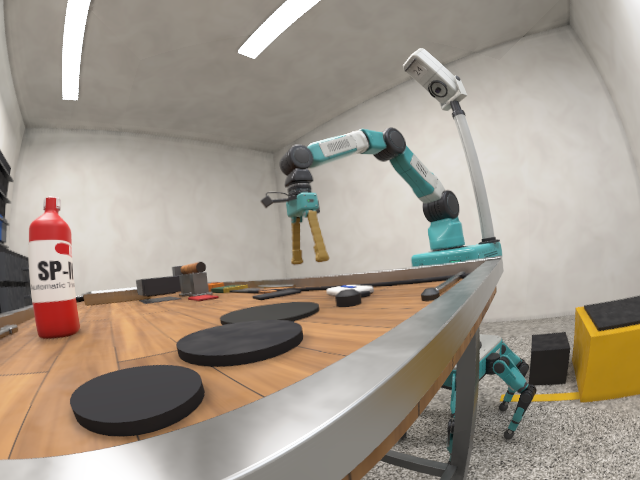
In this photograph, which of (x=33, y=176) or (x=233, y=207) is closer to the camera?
(x=33, y=176)

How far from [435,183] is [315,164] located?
1.614 ft

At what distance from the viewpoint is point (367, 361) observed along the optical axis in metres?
0.134

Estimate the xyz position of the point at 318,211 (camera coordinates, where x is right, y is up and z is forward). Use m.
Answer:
(-0.004, 0.075, 0.693)

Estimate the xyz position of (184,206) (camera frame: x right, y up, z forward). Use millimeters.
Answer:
(-1809, 447, 3222)

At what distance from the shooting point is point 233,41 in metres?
1.788

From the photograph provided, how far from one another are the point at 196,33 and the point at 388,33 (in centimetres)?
170.1

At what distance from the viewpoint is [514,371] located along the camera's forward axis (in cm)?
72.5

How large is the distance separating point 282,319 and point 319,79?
9.490ft

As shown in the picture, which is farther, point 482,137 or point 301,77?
point 301,77

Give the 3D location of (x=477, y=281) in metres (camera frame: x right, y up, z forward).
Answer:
(0.211, -0.056, 0.311)

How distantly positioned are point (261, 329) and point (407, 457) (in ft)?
2.322

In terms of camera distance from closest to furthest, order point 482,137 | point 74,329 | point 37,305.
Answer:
point 37,305, point 74,329, point 482,137

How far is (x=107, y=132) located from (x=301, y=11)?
109.45 inches

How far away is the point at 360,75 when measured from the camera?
2559 mm

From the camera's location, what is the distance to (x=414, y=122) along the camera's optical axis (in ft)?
8.793

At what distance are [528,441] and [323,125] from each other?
13.081 feet

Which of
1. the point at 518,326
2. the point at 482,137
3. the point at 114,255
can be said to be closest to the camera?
the point at 518,326

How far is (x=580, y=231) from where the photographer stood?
1.556 m

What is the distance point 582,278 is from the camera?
153.9 centimetres

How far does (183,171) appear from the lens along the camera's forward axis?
325.6 cm

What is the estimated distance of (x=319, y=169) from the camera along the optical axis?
3.720 meters

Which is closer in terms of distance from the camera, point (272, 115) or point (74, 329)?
point (74, 329)
